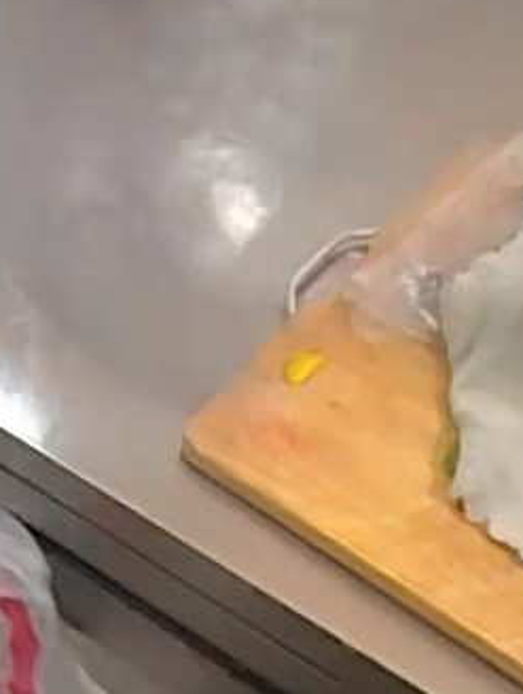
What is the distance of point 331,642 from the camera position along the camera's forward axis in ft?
2.115

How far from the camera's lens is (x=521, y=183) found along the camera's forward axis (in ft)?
2.719

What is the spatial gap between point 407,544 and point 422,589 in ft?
0.081

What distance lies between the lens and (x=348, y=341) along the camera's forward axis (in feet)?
2.416

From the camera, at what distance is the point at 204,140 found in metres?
0.911

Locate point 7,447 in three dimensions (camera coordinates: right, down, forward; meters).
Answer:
(-0.151, 0.059, 0.707)

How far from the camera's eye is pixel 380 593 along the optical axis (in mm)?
644

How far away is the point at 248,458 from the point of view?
669mm

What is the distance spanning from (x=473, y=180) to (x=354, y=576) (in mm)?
313

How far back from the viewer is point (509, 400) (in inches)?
27.55

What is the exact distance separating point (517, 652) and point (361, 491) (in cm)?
11.7

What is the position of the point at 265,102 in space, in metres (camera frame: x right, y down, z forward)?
(0.001, -0.172, 0.895)

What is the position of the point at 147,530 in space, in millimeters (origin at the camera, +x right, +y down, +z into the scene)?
(-64, 104, 675)

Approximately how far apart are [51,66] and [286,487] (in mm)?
426

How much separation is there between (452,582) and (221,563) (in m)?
0.123

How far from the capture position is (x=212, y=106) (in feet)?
2.927

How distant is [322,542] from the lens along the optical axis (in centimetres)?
65.4
